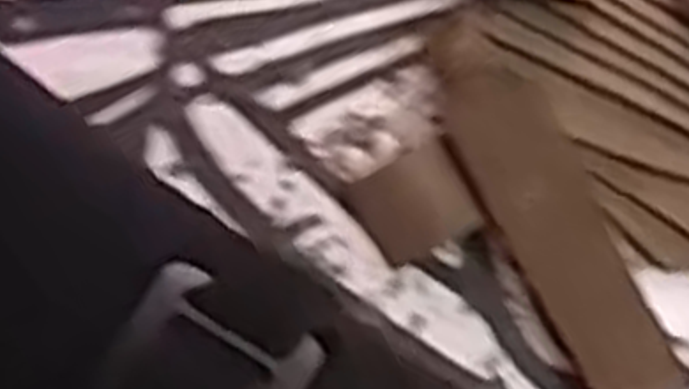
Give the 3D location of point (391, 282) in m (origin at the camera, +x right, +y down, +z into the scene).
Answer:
(0.012, 0.023, 0.366)

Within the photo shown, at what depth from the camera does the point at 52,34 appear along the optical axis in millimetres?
387

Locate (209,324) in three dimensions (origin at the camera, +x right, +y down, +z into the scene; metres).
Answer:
(-0.025, 0.024, 0.258)

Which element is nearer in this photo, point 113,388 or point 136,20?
point 113,388

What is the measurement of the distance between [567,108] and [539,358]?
7.0cm

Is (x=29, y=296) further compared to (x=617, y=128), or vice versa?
(x=617, y=128)

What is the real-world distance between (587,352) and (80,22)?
167 mm

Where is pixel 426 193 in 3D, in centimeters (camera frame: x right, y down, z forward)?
(2.2, 0.0, 37.1)

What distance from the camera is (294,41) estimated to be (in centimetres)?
39.3

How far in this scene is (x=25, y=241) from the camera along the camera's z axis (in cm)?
32.3

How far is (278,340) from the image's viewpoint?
26.1 cm

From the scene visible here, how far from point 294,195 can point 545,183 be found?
68 mm

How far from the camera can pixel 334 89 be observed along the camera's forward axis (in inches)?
15.27

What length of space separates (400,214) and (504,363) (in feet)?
0.157

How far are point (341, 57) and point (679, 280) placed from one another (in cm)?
11.2

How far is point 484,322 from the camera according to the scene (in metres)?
0.364

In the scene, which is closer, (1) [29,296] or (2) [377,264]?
(1) [29,296]

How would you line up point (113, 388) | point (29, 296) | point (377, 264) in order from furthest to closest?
point (377, 264)
point (29, 296)
point (113, 388)

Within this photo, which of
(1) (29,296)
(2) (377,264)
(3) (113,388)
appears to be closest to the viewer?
(3) (113,388)

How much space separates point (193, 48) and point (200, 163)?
3.5cm

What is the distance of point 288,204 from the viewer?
1.222ft

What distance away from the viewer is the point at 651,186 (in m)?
0.379

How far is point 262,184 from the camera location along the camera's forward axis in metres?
0.375
